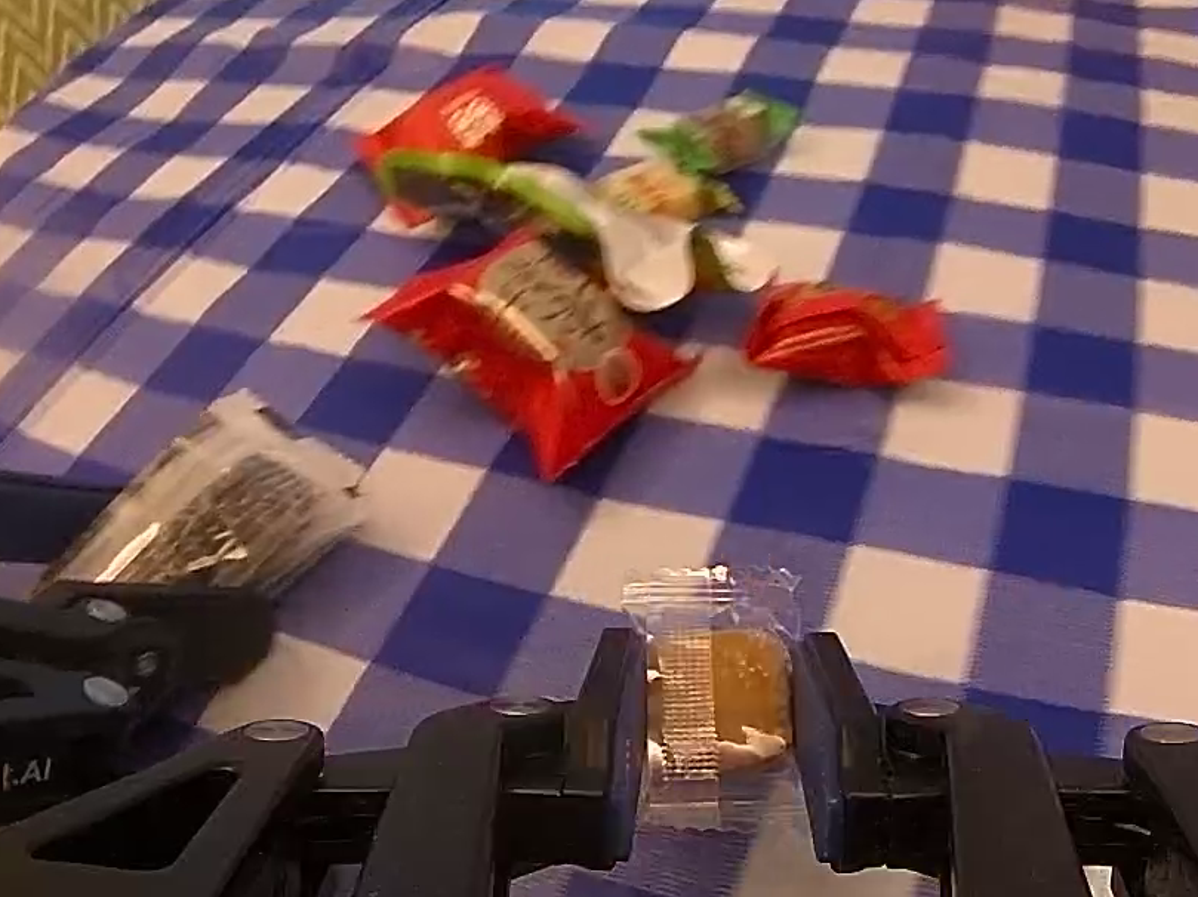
the small red candy at (832,335) overall length (millimeters): 46
